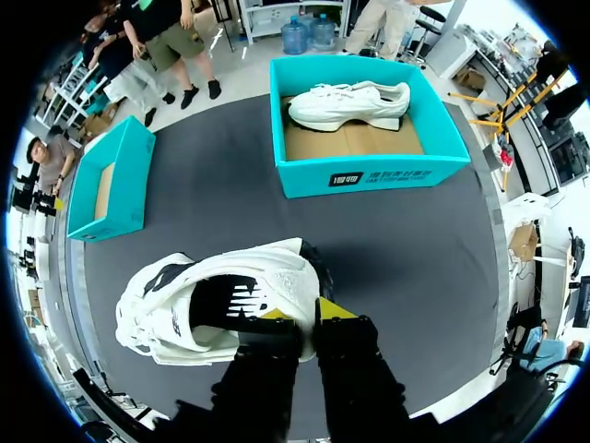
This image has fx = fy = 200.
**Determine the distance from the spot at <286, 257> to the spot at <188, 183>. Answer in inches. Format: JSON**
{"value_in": 16.2}

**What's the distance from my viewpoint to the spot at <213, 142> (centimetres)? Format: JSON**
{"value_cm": 41.5}

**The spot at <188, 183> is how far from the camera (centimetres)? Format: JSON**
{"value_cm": 39.7}

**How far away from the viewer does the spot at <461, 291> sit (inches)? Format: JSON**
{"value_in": 14.3}

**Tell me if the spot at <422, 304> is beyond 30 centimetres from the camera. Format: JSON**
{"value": true}

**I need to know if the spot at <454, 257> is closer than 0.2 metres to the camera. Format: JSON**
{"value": false}

